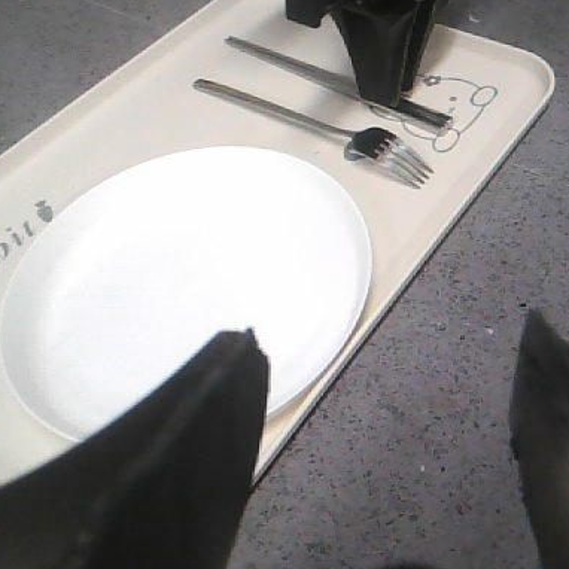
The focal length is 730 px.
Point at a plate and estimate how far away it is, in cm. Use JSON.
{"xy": [195, 245], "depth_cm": 39.8}
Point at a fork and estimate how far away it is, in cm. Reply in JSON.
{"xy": [377, 145], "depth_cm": 43.2}
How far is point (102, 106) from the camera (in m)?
0.489
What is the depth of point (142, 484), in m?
0.076
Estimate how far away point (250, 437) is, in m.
0.114
